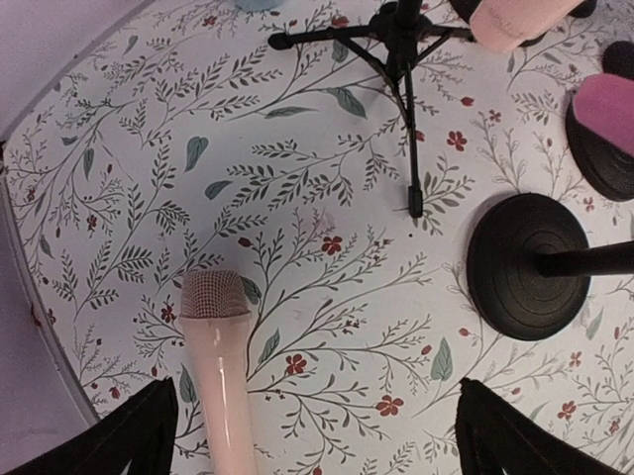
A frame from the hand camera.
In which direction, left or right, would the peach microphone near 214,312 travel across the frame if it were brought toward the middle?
right
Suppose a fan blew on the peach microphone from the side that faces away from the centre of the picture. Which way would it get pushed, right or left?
right
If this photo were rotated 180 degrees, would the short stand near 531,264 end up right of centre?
no
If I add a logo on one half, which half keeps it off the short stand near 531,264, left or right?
left
